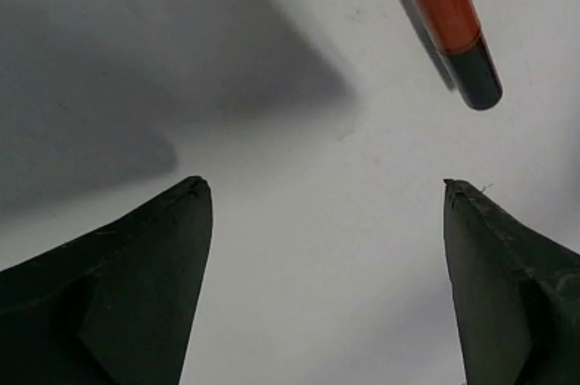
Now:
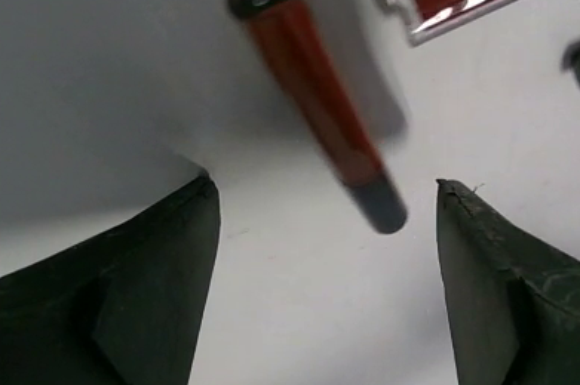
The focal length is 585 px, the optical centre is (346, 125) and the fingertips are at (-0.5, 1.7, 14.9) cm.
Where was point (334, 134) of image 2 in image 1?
out of view
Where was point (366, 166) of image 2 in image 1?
[464, 32]
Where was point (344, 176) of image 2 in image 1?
[443, 44]
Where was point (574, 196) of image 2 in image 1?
out of view
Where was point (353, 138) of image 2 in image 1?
[453, 1]
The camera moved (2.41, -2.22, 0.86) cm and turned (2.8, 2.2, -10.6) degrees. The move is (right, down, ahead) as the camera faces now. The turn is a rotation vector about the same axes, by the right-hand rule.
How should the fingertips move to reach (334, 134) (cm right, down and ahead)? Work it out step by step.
Same point in image 1: out of view, so can't triangulate
Estimated depth ~ 13.3 cm
Right of the camera = (x - centre x) * depth / focal length = (334 - 346) * 13.3 / 585 = -0.3 cm
Down from the camera = (y - centre y) * depth / focal length = (134 - 125) * 13.3 / 585 = 0.2 cm
Offset = (right, down, depth) - fingertips = (-0.3, 0.2, 13.3) - (-0.5, 1.7, 14.9) = (0.2, -1.5, -1.6) cm
Between the fingers? no
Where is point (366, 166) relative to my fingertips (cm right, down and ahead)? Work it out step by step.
Same point in image 1: (464, 32)
Lens distortion: small
Without the rotation = (464, 32) rotated by (-2.8, -2.2, 10.6) degrees = (453, 82)
Disparity in x = 453 - 366 = 87 px
Pixels from centre = 453 - 346 = 107 px
Depth = (focal length * move right - pixels from centre * move ahead) / disparity = (585 * 2.41 - 107 * 0.86) / 87 = (1409.85 - 92.02) / 87 = 1317.83 / 87 = 15.1 cm
Right of the camera = (x - centre x) * depth / focal length = (366 - 346) * 15.1 / 585 = 0.5 cm
Down from the camera = (y - centre y) * depth / focal length = (166 - 125) * 15.1 / 585 = 1.1 cm
Offset = (right, down, depth) - fingertips = (0.5, 1.1, 15.1) - (-0.5, 1.7, 14.9) = (1.0, -0.6, 0.2) cm
Between the fingers? maybe
